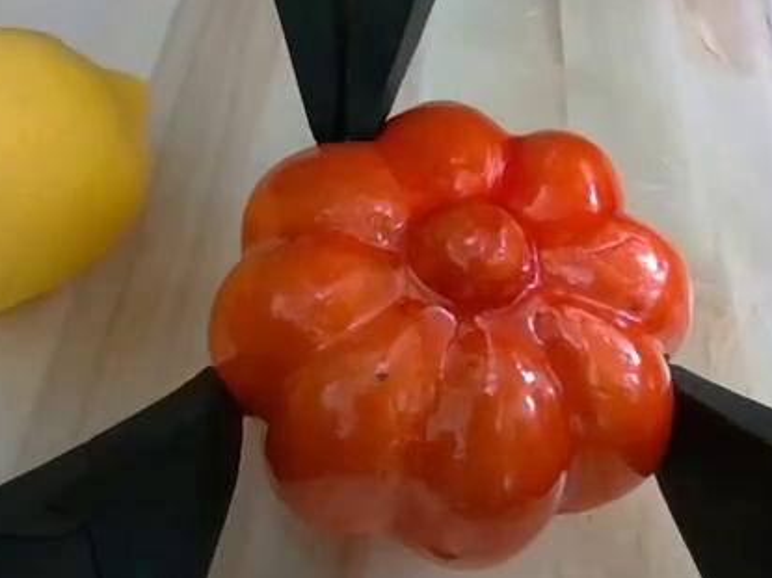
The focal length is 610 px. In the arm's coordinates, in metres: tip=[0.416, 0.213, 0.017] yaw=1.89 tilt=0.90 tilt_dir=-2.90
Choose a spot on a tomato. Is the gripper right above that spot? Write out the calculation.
Tomato: at (454, 305)
Going straight down, the gripper lands at: (461, 400)
Gap right in the picture ≈ -0.006 m
Gap up in the picture ≈ 0.002 m
Picture right, in the arm's axes = (cos(yaw), sin(yaw)) = (cos(1.89), sin(1.89)) = (-0.314, 0.949)
Picture up, in the arm's axes = (-sin(yaw), cos(yaw)) = (-0.949, -0.314)
Move = gap right × picture right + gap up × picture up = -0.006 × (-0.314, 0.949) + 0.002 × (-0.949, -0.314) = (0.000, -0.006) m
New position = tip + move = (0.416, 0.213) + (0.000, -0.006) = (0.416, 0.207) m
Length of the move = √(0.000² + (-0.006)²) = 0.006 m
Lined up (within 0.02 m)? 0.006 < 0.02, so yes
